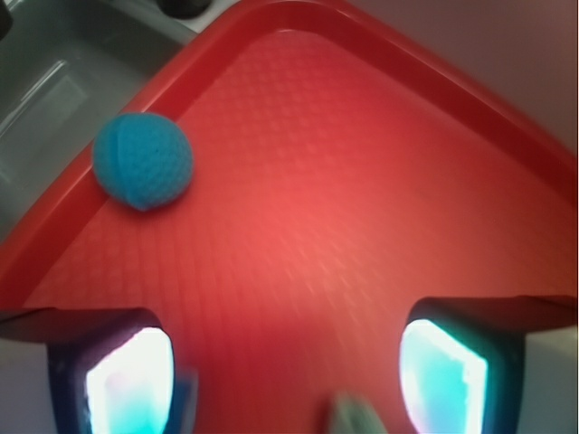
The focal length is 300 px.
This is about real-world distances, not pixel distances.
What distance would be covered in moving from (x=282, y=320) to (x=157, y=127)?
10.8cm

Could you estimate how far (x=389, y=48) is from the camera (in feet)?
0.595

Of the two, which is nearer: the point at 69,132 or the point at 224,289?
the point at 224,289

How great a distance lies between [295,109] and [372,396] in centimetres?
15.9

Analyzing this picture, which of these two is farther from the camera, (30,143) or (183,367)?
(30,143)

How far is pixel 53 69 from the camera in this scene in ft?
0.692

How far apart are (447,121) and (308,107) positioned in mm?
90

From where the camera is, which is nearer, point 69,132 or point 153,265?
point 153,265

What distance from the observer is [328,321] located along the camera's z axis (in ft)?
0.482

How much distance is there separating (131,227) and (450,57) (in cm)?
21.9

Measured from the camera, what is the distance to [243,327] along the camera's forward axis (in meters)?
0.142

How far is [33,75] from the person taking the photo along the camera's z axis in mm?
206

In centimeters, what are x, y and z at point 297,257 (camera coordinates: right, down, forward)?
(1.1, 1.9, 15.4)

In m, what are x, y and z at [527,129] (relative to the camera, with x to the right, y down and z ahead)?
(0.158, -0.057, 0.173)

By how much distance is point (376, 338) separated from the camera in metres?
0.146

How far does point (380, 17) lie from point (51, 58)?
242 millimetres

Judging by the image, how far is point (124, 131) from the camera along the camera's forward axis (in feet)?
0.411

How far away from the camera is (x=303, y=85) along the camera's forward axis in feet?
0.596

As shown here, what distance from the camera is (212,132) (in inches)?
6.56

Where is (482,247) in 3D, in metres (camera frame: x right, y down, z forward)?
(0.119, 0.015, 0.166)
